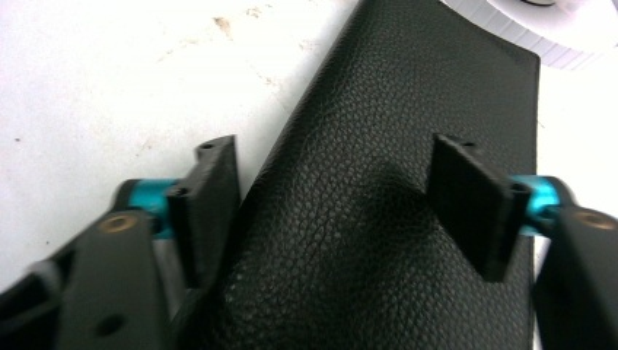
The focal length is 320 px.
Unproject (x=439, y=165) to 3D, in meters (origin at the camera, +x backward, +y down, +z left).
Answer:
(-0.094, -0.003, -0.039)

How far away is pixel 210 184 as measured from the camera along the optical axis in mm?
74

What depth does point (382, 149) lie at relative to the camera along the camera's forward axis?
104mm

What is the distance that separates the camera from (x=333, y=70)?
0.117 m

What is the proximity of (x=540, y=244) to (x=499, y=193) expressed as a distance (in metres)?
0.070

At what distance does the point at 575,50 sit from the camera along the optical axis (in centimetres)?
19.0

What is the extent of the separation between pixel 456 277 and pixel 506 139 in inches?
2.85

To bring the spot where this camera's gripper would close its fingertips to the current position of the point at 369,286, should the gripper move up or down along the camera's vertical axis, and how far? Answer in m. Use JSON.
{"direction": "down", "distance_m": 0.024}

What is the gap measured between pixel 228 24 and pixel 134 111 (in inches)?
2.30

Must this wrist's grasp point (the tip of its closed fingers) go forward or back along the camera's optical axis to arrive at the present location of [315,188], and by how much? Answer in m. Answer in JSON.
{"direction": "back", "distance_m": 0.021}

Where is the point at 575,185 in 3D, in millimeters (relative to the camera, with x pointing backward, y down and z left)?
(-156, 6, -132)

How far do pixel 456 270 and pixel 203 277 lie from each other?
0.073m

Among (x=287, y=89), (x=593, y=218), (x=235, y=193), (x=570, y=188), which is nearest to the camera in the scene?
(x=593, y=218)

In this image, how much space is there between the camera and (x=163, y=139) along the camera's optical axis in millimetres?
107

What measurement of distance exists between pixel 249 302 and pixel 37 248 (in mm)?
61

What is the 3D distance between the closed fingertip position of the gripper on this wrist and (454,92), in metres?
0.072

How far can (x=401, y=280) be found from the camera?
0.089 meters

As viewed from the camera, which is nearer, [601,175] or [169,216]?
[169,216]

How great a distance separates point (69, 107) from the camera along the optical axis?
0.103 m

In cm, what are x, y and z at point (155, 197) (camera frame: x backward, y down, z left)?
(-7.5, 0.5, 3.6)

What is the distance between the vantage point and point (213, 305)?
0.073 meters

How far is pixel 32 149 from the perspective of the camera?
95 millimetres

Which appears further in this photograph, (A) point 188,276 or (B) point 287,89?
(B) point 287,89

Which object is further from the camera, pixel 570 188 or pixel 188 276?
pixel 570 188

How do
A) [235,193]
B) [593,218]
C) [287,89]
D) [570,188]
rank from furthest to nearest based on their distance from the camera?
[570,188]
[287,89]
[235,193]
[593,218]

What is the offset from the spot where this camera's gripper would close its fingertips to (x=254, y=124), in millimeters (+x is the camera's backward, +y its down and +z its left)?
(-7, -25, 29)

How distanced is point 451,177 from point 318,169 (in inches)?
1.48
